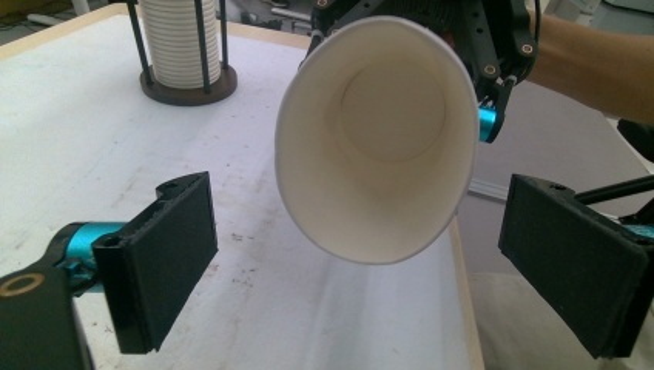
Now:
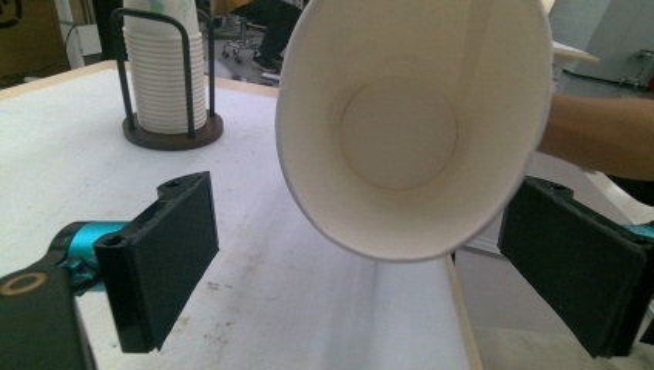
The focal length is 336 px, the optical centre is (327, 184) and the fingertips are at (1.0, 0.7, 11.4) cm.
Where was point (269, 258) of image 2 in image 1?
[285, 212]
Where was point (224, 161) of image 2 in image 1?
[240, 116]
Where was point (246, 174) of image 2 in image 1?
[261, 130]
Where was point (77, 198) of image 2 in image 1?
[109, 155]
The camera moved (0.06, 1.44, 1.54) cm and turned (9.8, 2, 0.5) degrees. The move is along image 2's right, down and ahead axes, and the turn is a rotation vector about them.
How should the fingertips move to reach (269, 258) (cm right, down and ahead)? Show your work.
In image 1: (285, 212)
Lens distortion: small
With the camera's turn undone = (285, 212) rotated by (-9.8, -2, -0.5) degrees = (272, 272)
Parallax in y = 272 - 258 = 14 px
Pixels from centre = 272 - 184 = 88 px
Depth = (focal length * move down - pixels from centre * move ahead) / parallax = (336 * 1.44 - 88 * 1.54) / 14 = (483.84 - 135.52) / 14 = 348.32 / 14 = 24.9 cm
Right of the camera = (x - centre x) * depth / focal length = (269 - 327) * 24.9 / 336 = -4.3 cm
Down from the camera = (y - centre y) * depth / focal length = (258 - 184) * 24.9 / 336 = 5.5 cm
From the fingertips = (right, down, depth) - fingertips = (-4.3, 5.5, 24.9) - (1.0, 0.7, 11.4) = (-5.3, 4.8, 13.5) cm
Would the fingertips close on that exact spot? no
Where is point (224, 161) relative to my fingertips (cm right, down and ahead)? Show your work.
In image 1: (240, 116)
Lens distortion: small
With the camera's turn undone = (240, 116) rotated by (-9.8, -2, -0.5) degrees = (229, 175)
Parallax in y = 175 - 161 = 14 px
Pixels from centre = 175 - 184 = -9 px
Depth = (focal length * move down - pixels from centre * move ahead) / parallax = (336 * 1.44 - (-9) * 1.54) / 14 = (483.84 - (-13.86)) / 14 = 497.7 / 14 = 35.5 cm
Right of the camera = (x - centre x) * depth / focal length = (224 - 327) * 35.5 / 336 = -10.9 cm
Down from the camera = (y - centre y) * depth / focal length = (161 - 184) * 35.5 / 336 = -2.4 cm
From the fingertips = (right, down, depth) - fingertips = (-10.9, -2.4, 35.5) - (1.0, 0.7, 11.4) = (-11.9, -3.1, 24.1) cm
Would the fingertips close on that exact spot? no
